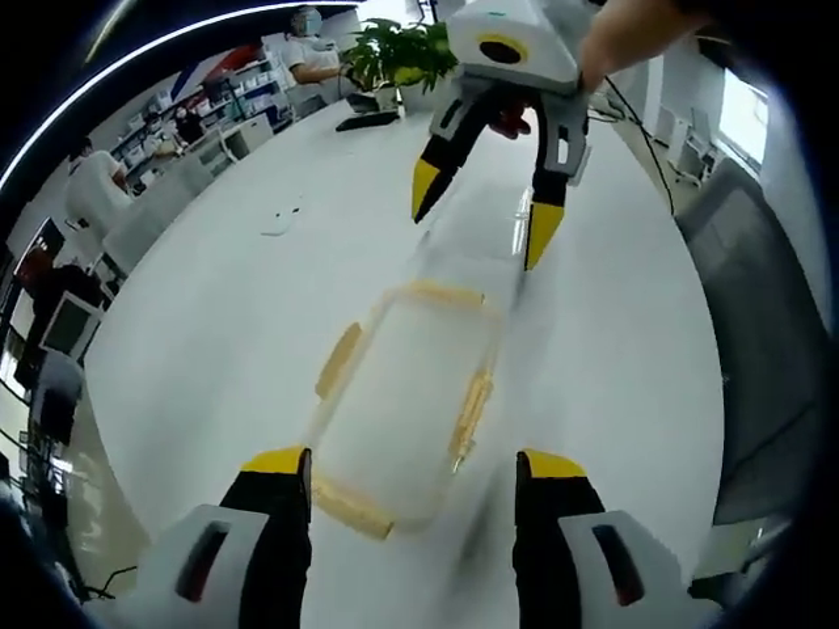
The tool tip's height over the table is 6.2 cm.
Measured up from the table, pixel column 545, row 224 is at 8.8 cm.
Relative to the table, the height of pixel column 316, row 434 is 0.0 cm.
